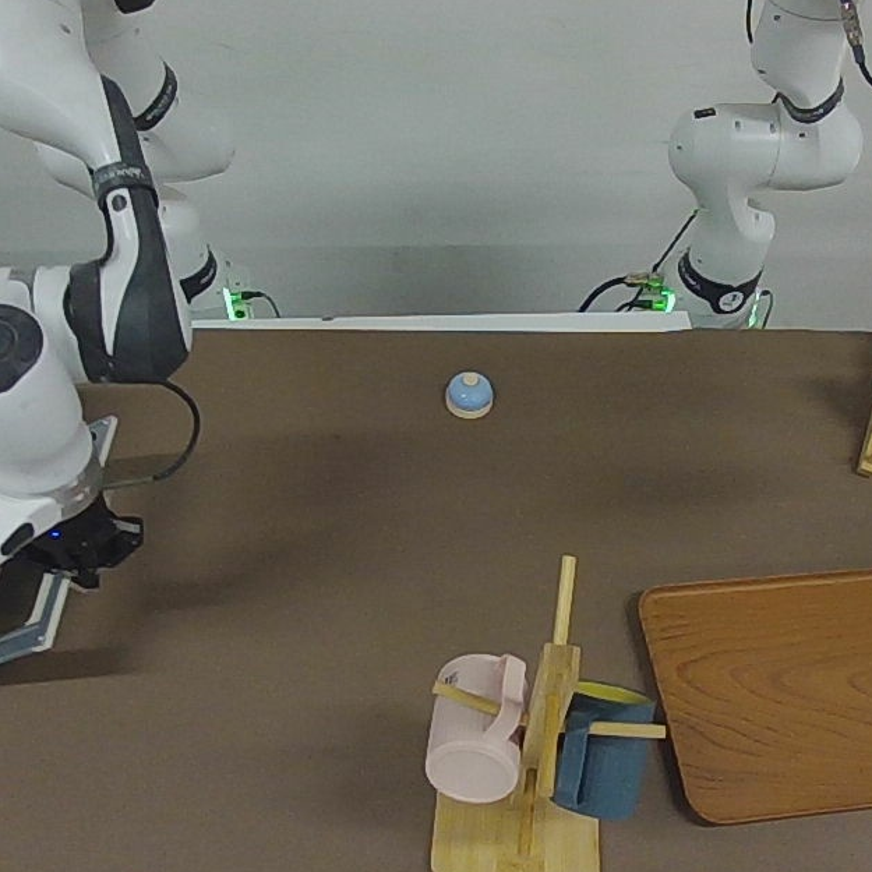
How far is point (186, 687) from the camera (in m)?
0.922
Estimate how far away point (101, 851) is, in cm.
82.3
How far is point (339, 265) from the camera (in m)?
1.931
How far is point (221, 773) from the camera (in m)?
0.870
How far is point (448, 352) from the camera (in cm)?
122.1
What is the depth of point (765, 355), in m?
1.218
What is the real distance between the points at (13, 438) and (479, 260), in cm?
146.0
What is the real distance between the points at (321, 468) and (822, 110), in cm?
76.6
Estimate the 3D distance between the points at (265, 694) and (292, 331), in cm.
55.6
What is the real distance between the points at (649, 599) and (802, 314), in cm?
140.8
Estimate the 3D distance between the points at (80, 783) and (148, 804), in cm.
7.5
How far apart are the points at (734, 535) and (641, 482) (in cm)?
13.2
